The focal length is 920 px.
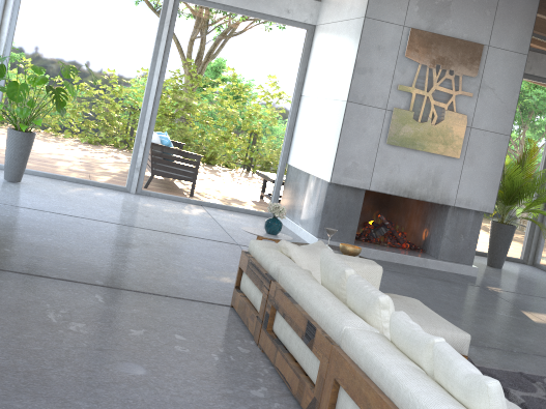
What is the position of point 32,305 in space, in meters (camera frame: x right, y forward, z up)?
(-1.45, 5.56, -0.61)

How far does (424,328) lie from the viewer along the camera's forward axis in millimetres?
5999

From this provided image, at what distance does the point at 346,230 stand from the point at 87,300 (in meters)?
5.17

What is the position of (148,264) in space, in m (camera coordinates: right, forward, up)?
(-1.02, 7.56, -0.49)

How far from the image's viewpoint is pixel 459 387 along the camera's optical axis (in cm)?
351

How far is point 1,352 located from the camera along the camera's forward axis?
15.0 ft

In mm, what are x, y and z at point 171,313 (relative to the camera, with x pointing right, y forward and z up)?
(-671, 6110, -714)

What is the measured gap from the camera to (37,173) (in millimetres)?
11782

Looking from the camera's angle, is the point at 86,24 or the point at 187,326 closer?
the point at 187,326

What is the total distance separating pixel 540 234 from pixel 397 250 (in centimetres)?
332

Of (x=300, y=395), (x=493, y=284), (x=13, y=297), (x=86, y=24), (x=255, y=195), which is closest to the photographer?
(x=300, y=395)

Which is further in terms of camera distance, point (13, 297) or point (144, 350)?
point (13, 297)

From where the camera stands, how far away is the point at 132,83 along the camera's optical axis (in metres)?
11.9

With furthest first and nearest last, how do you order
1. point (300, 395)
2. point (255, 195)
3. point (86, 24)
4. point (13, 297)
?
point (255, 195)
point (86, 24)
point (13, 297)
point (300, 395)

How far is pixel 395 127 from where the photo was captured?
34.3 ft

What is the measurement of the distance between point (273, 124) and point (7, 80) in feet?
11.7

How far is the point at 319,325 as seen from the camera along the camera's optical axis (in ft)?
15.6

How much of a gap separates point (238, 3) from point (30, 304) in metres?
7.28

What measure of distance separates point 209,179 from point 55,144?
2.08m

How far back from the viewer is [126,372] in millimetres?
4704

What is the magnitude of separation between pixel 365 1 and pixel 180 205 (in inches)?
140

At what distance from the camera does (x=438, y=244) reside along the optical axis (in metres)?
11.0

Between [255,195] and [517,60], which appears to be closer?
[517,60]
